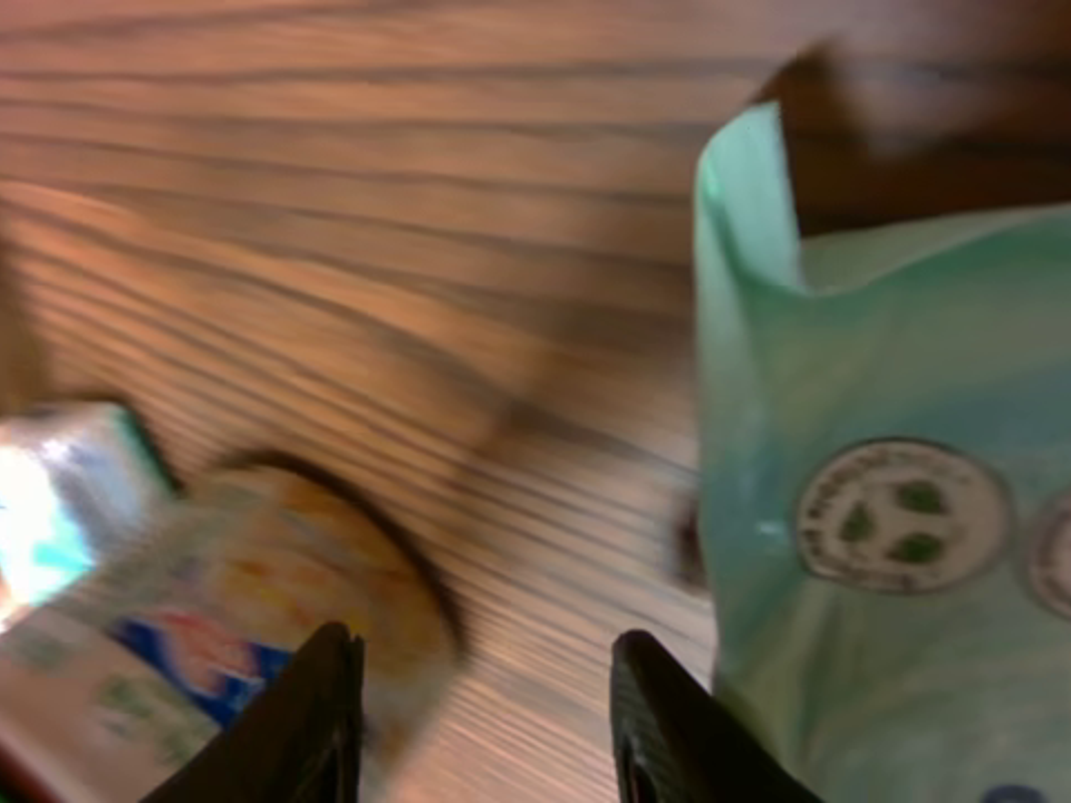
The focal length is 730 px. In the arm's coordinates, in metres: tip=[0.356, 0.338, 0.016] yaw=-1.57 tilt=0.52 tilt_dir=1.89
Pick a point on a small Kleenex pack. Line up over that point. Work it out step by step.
Small Kleenex pack: at (965, 364)
Going straight down, the gripper lands at: (568, 562)
Gap right in the picture ~ 0.039 m
Gap up in the picture ~ 0.049 m
Picture right, in the arm's axes = (cos(yaw), sin(yaw)) = (cos(-1.57), sin(-1.57)) = (0.001, -1.000)
Picture up, in the arm's axes = (-sin(yaw), cos(yaw)) = (1.000, 0.001)
Move = gap right * picture right + gap up * picture up = 0.039 * (0.001, -1.000) + 0.049 * (1.000, 0.001) = (0.049, -0.039) m
Goal = tip + move = (0.356, 0.338) + (0.049, -0.039) = (0.405, 0.299) m
Distance to move = sqrt(0.049**2 + (-0.039)**2) = 0.063 m
Lined up before moving (within 0.02 m)? 0.063 >= 0.02, so no
